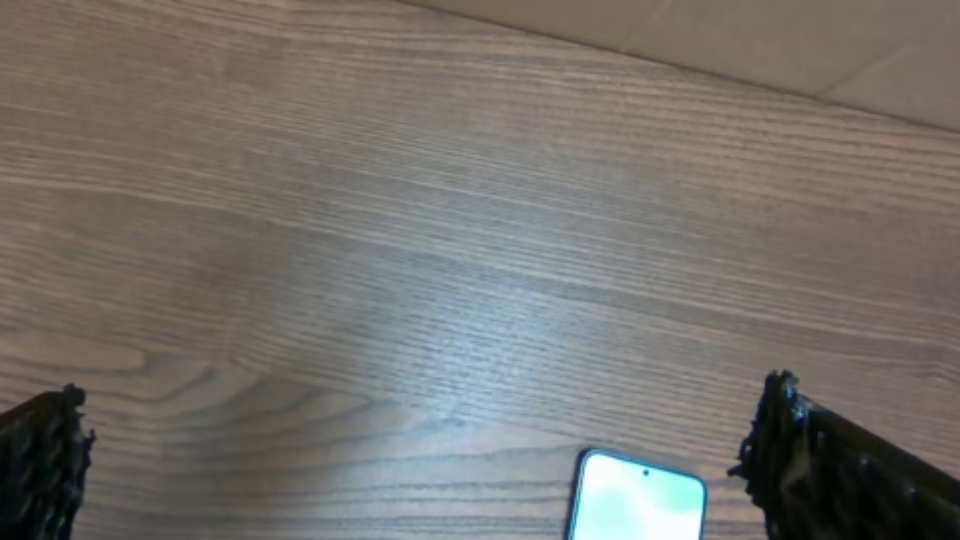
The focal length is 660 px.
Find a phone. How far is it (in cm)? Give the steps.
Location: (639, 500)
Opposite edges: (573, 503), (702, 520)
Span in the image = √((702 − 573)² + (520 − 503)²) = 130 px
Physical span ≈ 7.6 cm
Distance from the camera = focal length × physical span ÷ span in the image = 660 × 7.6 ÷ 130 = 38.6 cm
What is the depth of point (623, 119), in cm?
43.6
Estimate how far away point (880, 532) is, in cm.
7.4
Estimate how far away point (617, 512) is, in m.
0.369
